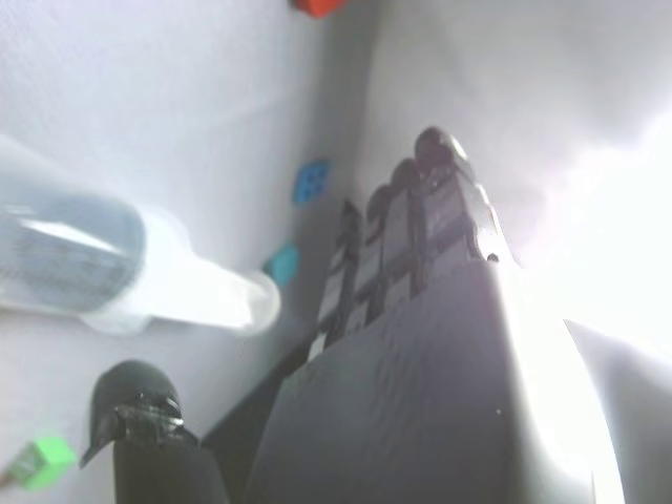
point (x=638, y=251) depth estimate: 12 inches
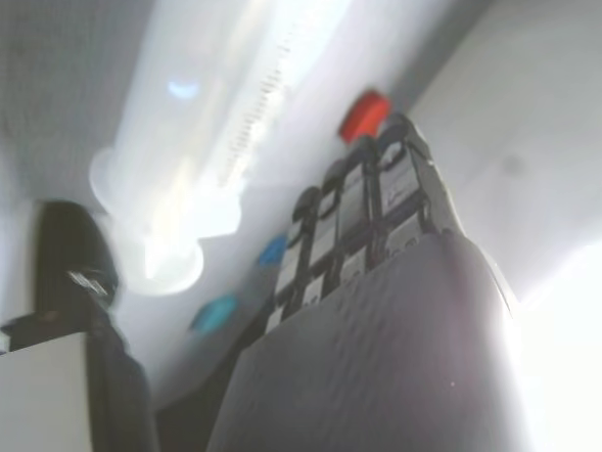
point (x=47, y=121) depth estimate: 6 inches
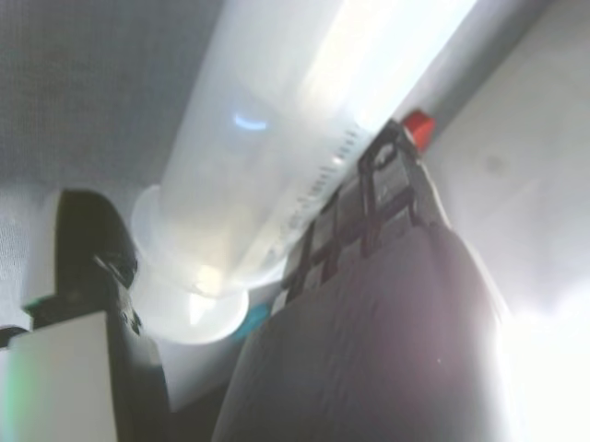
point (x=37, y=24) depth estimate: 3 inches
